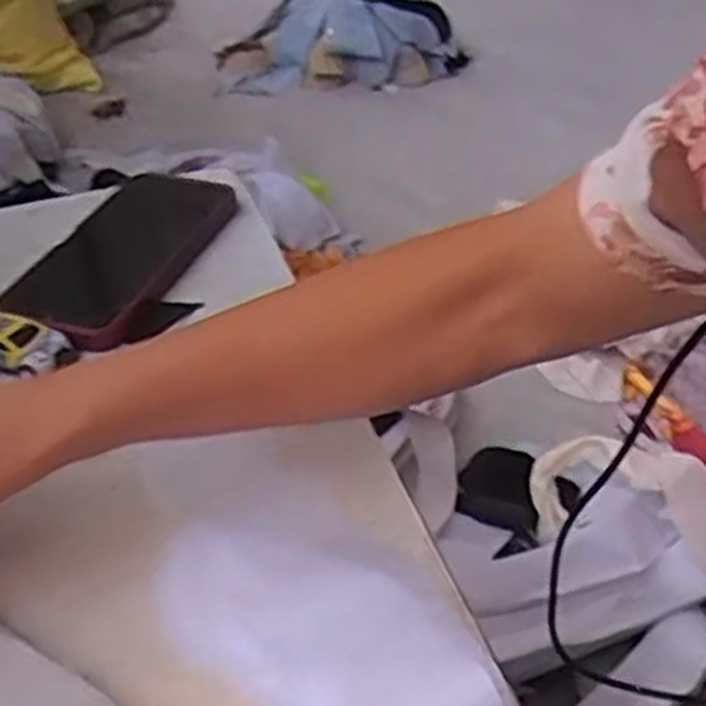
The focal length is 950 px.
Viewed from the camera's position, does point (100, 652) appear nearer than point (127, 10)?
Yes

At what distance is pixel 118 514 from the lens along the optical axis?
0.425m

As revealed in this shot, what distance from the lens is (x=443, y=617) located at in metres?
0.363

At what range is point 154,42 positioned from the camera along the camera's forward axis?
2039 mm

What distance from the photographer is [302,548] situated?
40.8 cm

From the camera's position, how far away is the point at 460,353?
0.405 meters

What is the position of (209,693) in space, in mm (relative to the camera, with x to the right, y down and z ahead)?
(-53, 126, 354)

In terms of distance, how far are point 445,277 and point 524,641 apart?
18.20 inches

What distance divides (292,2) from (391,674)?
162.4 cm

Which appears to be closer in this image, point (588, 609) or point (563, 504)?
point (588, 609)

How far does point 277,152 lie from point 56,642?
43.53 inches

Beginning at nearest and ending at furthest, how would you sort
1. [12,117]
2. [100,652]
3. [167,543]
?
[100,652], [167,543], [12,117]

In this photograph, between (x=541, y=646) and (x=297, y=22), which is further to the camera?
(x=297, y=22)

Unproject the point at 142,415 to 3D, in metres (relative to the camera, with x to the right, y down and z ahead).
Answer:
(-0.083, 0.025, 0.375)

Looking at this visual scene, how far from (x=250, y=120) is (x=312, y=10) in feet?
0.882

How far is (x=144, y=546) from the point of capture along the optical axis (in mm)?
409

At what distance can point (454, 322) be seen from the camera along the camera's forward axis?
39.5 cm

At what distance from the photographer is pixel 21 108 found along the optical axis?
151.7 cm

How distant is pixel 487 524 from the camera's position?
92.4 cm

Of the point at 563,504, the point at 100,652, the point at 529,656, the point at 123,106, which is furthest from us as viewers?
the point at 123,106

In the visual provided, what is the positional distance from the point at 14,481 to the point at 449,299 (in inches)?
7.23

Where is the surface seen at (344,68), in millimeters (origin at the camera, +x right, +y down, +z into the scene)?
(-15, -517, 1709)
